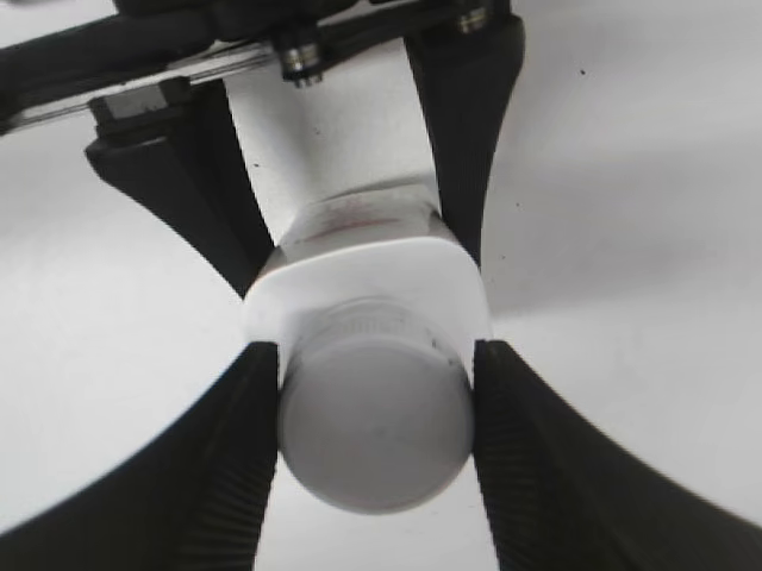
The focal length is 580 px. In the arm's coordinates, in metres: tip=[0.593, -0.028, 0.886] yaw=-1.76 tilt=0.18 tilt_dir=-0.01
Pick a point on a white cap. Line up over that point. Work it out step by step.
White cap: pixel (375, 432)
Spot straight below the gripper: (378, 386)
Offset right in the picture ≈ 0.000 m
Offset up in the picture ≈ -0.003 m
Picture right, in the arm's axes = (cos(yaw), sin(yaw)) = (cos(-1.76), sin(-1.76)) = (-0.188, -0.982)
Picture up, in the arm's axes = (-sin(yaw), cos(yaw)) = (0.982, -0.188)
Move = offset right × picture right + offset up × picture up = 0.000 × (-0.188, -0.982) + (-0.003) × (0.982, -0.188) = (-0.003, 0.001) m
Goal = tip + move = (0.593, -0.028) + (-0.003, 0.001) = (0.590, -0.027) m
Distance to move = √((-0.003)² + 0.001²) = 0.003 m
Lined up before moving (within 0.02 m)? 0.003 < 0.02, so yes
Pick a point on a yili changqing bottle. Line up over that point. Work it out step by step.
Yili changqing bottle: pixel (370, 277)
Spot straight below the gripper: (378, 386)
Offset right in the picture ≈ -0.002 m
Offset up in the picture ≈ 0.019 m
Picture right, in the arm's axes = (cos(yaw), sin(yaw)) = (cos(-1.76), sin(-1.76)) = (-0.188, -0.982)
Picture up, in the arm's axes = (-sin(yaw), cos(yaw)) = (0.982, -0.188)
Move = offset right × picture right + offset up × picture up = -0.002 × (-0.188, -0.982) + 0.019 × (0.982, -0.188) = (0.019, -0.002) m
Goal = tip + move = (0.593, -0.028) + (0.019, -0.002) = (0.612, -0.030) m
Distance to move = √(0.019² + (-0.002)²) = 0.019 m
Lined up before moving (within 0.02 m)? 0.019 < 0.02, so yes
